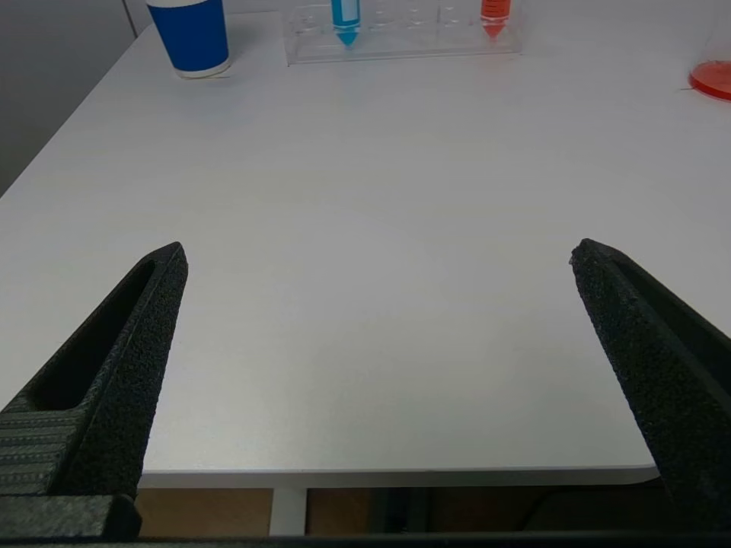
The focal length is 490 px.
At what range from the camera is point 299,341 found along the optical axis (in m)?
0.27

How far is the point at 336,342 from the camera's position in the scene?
0.27 m

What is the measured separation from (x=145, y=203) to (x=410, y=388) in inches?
9.68

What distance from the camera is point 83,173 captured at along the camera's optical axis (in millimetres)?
393

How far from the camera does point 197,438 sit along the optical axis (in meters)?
0.23

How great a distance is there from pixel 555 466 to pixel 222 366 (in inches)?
6.57

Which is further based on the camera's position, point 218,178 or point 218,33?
point 218,33

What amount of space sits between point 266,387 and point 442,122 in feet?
0.91

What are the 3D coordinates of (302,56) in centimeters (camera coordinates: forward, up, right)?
(51.9, 23.2, -6.8)

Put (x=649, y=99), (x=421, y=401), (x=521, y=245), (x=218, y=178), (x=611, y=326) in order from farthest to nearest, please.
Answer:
(x=649, y=99) > (x=218, y=178) > (x=521, y=245) > (x=421, y=401) > (x=611, y=326)

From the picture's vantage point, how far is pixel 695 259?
30.0 centimetres

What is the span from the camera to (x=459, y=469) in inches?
8.50

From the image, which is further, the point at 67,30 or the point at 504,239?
the point at 67,30

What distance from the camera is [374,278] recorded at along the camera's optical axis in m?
0.30

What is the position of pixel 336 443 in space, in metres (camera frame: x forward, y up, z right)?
(0.227, -0.078, -0.014)

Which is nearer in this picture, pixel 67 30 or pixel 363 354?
pixel 363 354

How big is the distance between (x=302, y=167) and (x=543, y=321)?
21.5cm

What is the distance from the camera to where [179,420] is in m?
0.24

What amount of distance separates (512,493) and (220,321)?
177 mm

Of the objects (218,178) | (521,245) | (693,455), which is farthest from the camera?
(218,178)

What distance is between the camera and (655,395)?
8.9 cm

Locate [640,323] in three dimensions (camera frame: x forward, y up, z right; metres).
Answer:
(0.095, -0.009, 0.052)

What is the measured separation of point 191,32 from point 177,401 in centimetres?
37.4
